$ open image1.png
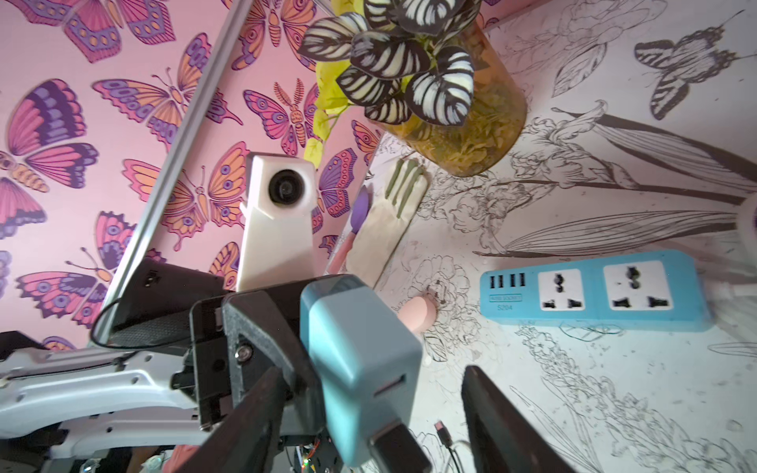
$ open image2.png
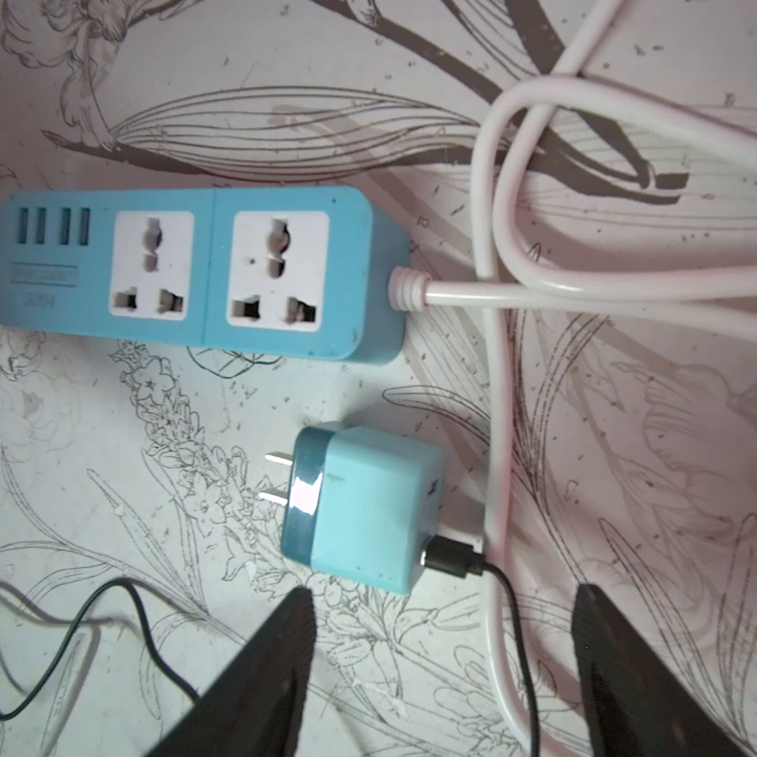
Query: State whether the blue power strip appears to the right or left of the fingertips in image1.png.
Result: right
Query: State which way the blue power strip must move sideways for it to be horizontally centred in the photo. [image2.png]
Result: right
